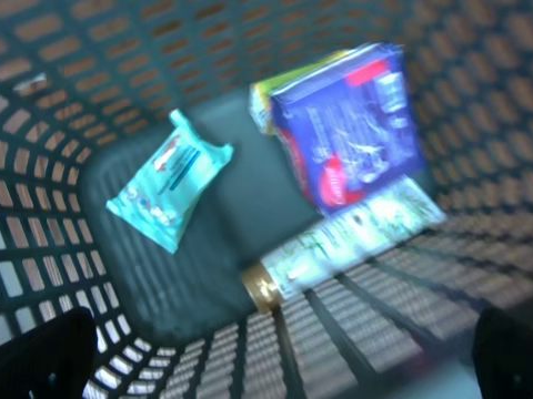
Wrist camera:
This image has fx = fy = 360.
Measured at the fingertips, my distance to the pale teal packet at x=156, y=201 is 30.5 cm.
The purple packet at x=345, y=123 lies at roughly 32.1 cm from the camera.
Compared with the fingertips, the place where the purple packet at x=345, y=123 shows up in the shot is higher.
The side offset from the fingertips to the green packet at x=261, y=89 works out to 1.8 cm to the left.
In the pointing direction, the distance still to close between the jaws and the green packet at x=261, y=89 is 30.4 cm.
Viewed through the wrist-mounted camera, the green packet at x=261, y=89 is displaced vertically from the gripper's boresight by 1.2 cm up.
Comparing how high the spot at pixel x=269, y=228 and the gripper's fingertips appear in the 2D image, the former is higher.
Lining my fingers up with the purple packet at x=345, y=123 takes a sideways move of 5.9 cm to the right.
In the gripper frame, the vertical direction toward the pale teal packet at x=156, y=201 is down.
